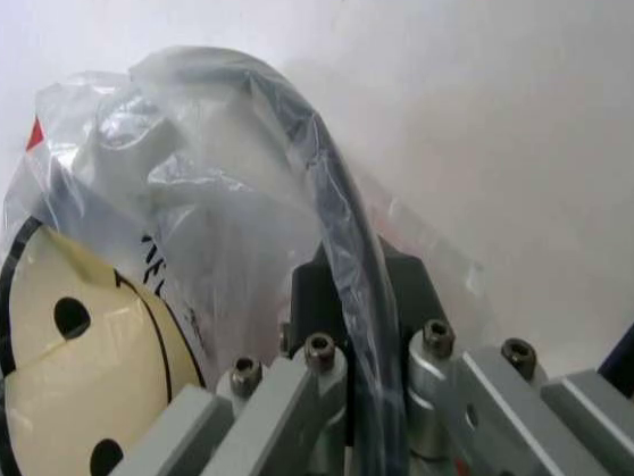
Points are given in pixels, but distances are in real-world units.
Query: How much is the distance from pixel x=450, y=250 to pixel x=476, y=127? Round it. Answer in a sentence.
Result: A string stretched from pixel x=450, y=250 to pixel x=476, y=127 would measure 4 inches.
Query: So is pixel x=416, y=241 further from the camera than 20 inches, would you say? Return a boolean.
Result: false
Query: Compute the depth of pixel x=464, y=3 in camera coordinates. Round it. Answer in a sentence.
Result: The distance from the camera to pixel x=464, y=3 is 14 inches.
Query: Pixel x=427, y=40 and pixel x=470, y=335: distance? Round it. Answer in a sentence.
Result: The distance separating pixel x=427, y=40 and pixel x=470, y=335 is roughly 9 inches.
